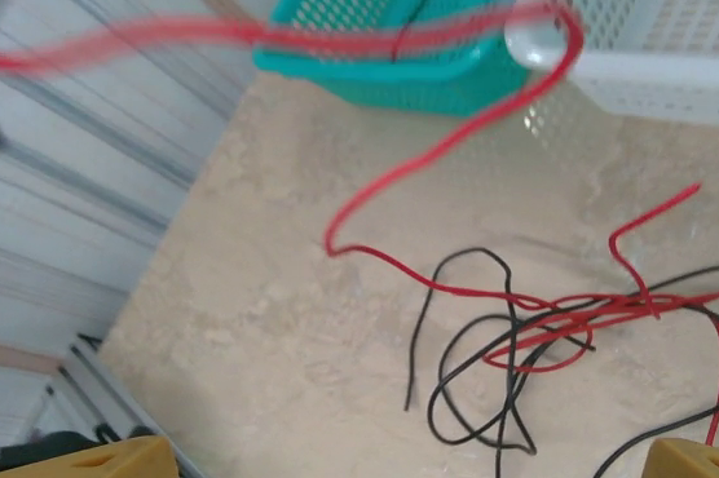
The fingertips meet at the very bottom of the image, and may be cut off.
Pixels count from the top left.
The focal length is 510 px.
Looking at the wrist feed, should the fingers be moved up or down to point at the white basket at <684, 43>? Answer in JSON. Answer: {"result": "up"}
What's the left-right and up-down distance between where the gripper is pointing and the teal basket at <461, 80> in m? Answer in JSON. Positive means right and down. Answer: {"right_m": 0.035, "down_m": -0.036}
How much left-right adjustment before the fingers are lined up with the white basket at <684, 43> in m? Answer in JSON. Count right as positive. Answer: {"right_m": 0.197}
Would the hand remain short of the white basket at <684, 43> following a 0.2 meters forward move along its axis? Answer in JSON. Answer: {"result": true}
